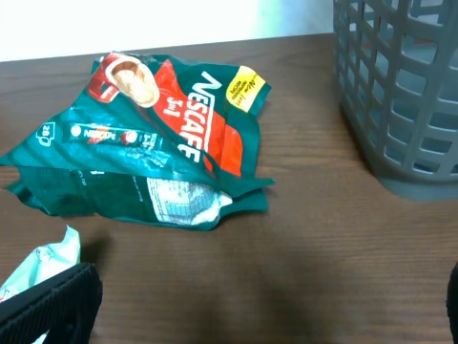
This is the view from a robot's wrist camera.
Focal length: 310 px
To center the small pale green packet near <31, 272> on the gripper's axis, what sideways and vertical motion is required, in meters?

left by 0.142 meters; down by 0.076 meters

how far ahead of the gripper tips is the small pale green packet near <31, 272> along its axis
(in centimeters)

8.1 centimeters

